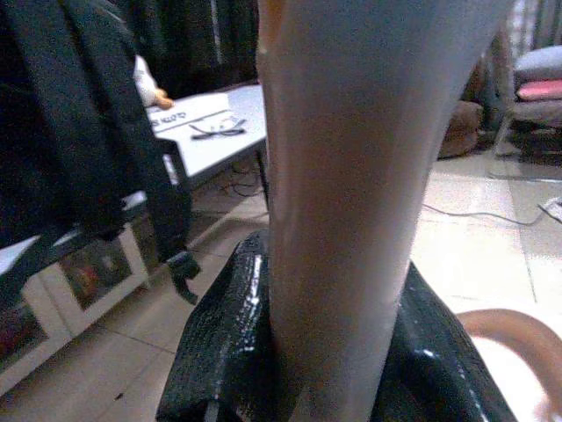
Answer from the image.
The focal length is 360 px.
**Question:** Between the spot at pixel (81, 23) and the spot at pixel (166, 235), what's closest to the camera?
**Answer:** the spot at pixel (81, 23)

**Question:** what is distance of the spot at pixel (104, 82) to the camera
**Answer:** ~38.1 cm

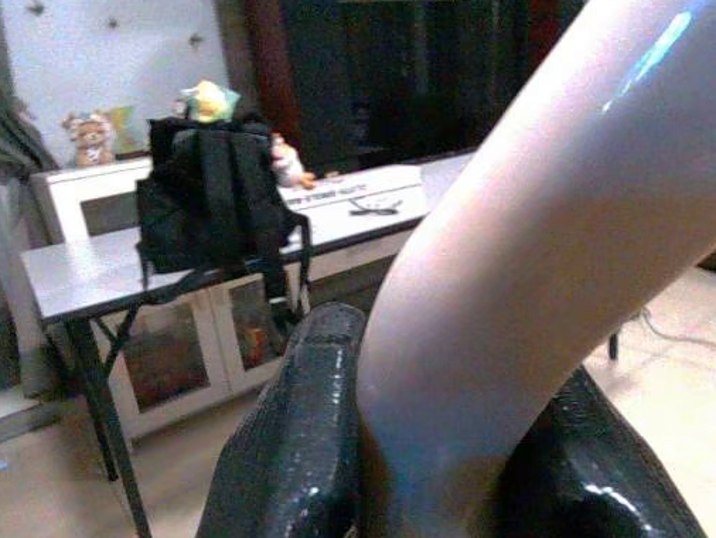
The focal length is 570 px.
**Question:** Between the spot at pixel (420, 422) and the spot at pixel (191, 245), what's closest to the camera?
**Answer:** the spot at pixel (420, 422)

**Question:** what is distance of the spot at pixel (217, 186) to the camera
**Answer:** ~92.3 cm

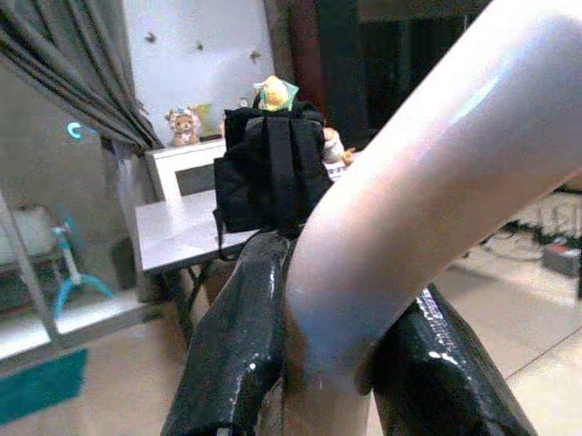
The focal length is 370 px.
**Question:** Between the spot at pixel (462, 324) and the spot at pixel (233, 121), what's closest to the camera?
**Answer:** the spot at pixel (462, 324)

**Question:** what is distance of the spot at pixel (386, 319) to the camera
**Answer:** ~6.2 cm

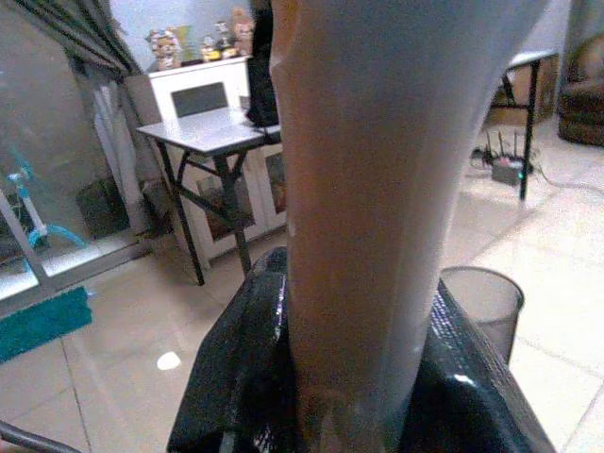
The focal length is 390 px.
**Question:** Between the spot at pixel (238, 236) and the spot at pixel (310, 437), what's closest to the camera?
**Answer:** the spot at pixel (310, 437)

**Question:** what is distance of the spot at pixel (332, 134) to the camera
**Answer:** ~6.0 cm

